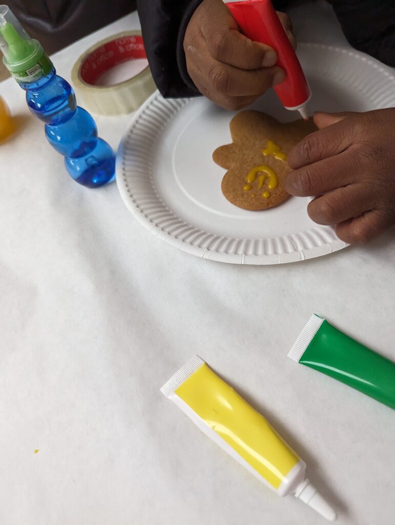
What is the true length of the white nozzle tip near (x=315, y=501), not its size in pixels (centimeters)? Number only.
2.3
Actual length of the yellow icing tube near (x=242, y=432), please. In centimeters, please. Number only.
11.3
I need the width of the white nozzle tip near (x=315, y=501). In centimeters, please. Number only.
0.7
Jaw opening for the roll of clear tape (centimeters)? Number only.
7.0
Looking at the picture, what's the actual width of the gingerbread man cookie (centimeters)? Number only.
6.4
Which is nearer to the camera, would you say: the roll of clear tape or the gingerbread man cookie?
gingerbread man cookie
